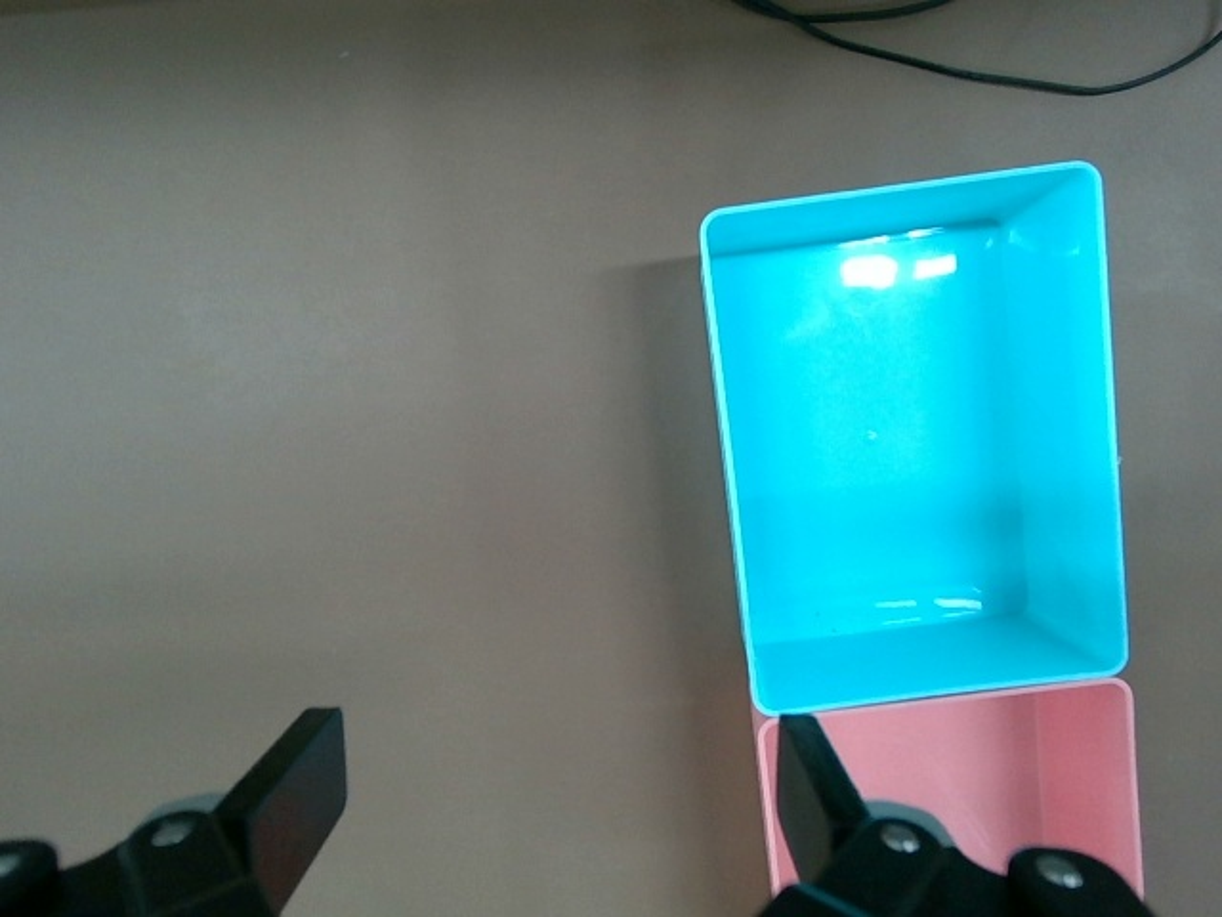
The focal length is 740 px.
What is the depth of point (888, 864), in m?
0.099
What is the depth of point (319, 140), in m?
0.537
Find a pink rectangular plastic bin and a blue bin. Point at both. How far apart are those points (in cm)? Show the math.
Pink rectangular plastic bin: at (1016, 768), depth ≈ 56.2 cm
Blue bin: at (909, 335), depth ≈ 54.1 cm
Gap across the image ≈ 34.1 cm
Depth gap = 56.2 - 54.1 = 2.1 cm
Total distance = sqrt(gap across the image^2 + depth gap^2) = sqrt(34.1^2 + 2.1^2) = 34.2 cm
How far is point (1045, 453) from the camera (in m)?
0.514
